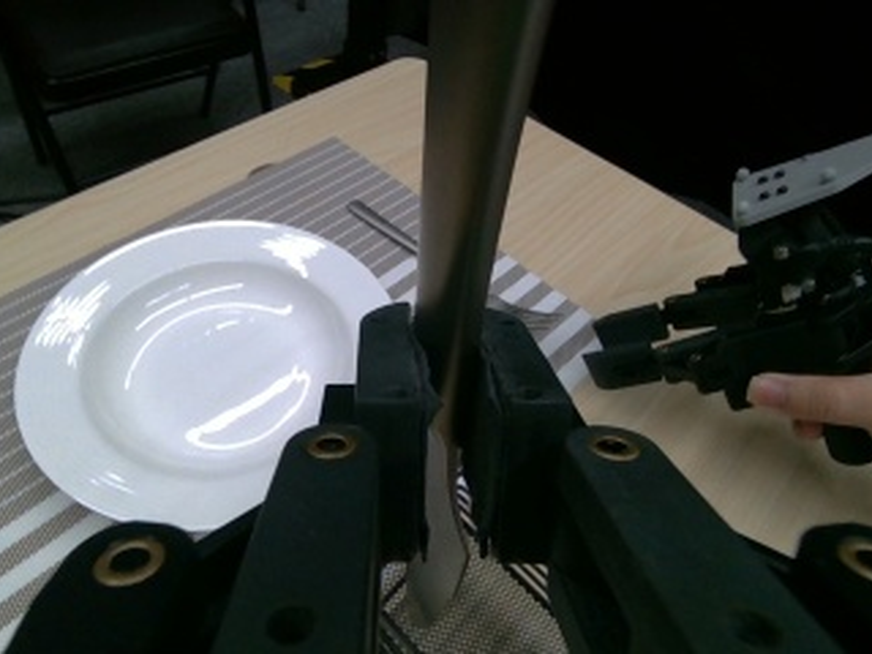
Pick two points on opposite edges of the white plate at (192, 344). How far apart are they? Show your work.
Physical size ≈ 20.5 cm
Edge pixels: (80, 499), (289, 227)
Size in pixels = √((289 - 80)² + (499 - 227)²) = 343 px
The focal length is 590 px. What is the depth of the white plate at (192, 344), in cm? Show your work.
Distance from the camera = focal length · physical size / size in pixels = 590 · 20.5 / 343 = 35.3 cm
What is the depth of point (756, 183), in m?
0.280
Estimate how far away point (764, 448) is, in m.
0.359
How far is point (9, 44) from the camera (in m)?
0.993
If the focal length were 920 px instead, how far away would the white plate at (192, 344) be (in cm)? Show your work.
Distance from the camera = focal length · physical size / size in pixels = 920 · 20.5 / 343 = 55.0 cm
